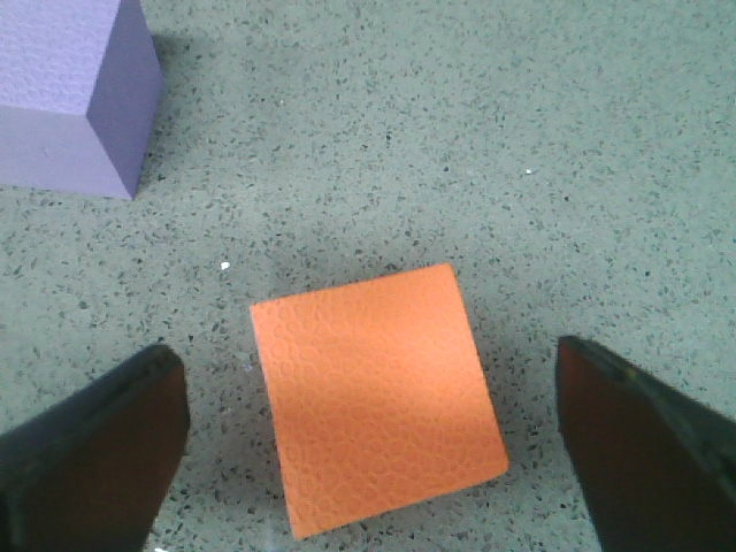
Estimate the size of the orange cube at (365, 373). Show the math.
True size ≈ 5.8 cm
Edges: (340, 287), (403, 504)
Size in the image = √((403 - 340)² + (504 - 287)²) = 226 px
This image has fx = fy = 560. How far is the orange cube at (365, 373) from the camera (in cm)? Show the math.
Depth = focal length · true size / size in the image = 560 · 5.8 / 226 = 14.4 cm
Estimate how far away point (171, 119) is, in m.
0.24
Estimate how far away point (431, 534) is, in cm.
19.5
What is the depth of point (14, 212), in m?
0.22
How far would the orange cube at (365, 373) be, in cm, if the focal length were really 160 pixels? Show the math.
Depth = focal length · true size / size in the image = 160 · 5.8 / 226 = 4.1 cm
